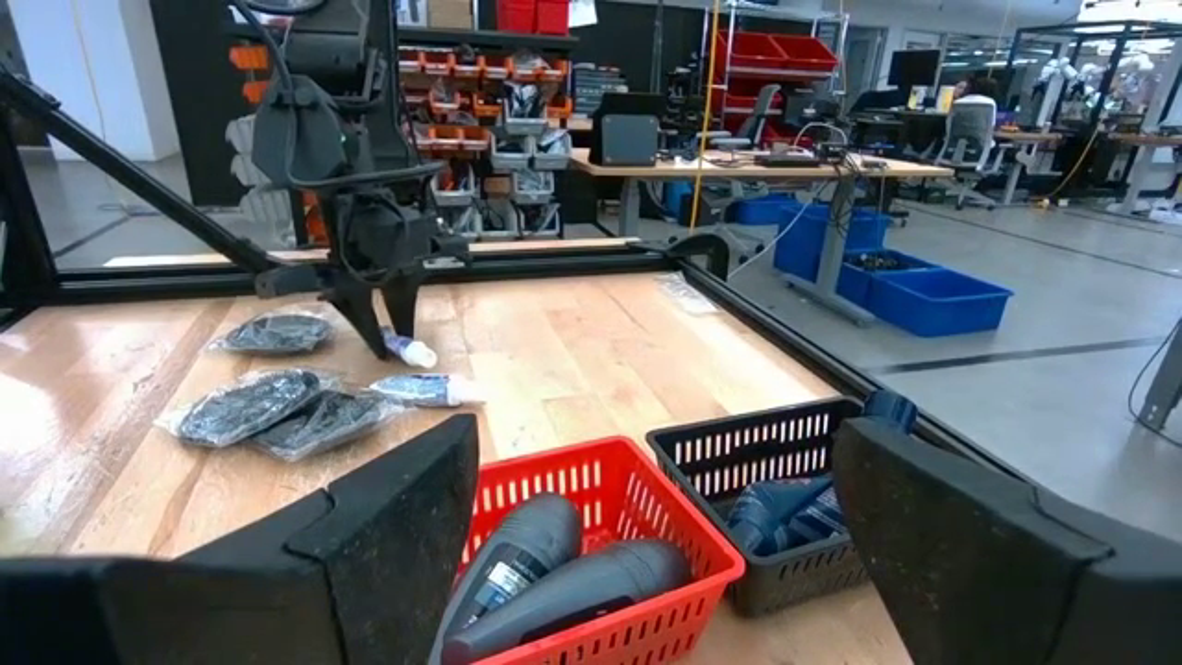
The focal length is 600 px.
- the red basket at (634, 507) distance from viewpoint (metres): 0.318
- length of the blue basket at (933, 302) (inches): 25.7
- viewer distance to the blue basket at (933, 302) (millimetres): 2764
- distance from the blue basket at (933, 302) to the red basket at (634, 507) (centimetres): 291.6
